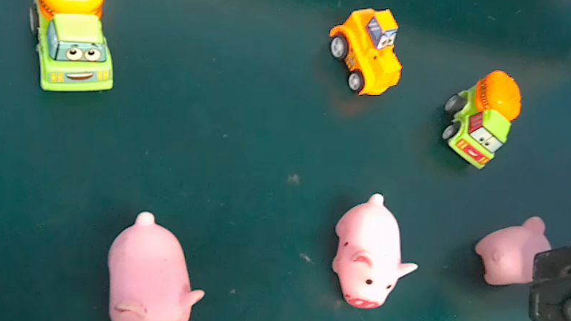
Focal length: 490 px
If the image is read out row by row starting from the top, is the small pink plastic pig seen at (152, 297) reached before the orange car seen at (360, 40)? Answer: no
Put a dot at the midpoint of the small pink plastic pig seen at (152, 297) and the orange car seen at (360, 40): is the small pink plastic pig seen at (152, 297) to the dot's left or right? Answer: left
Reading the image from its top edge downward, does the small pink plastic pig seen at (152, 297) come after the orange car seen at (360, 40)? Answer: yes
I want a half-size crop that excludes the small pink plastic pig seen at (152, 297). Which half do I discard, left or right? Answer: left
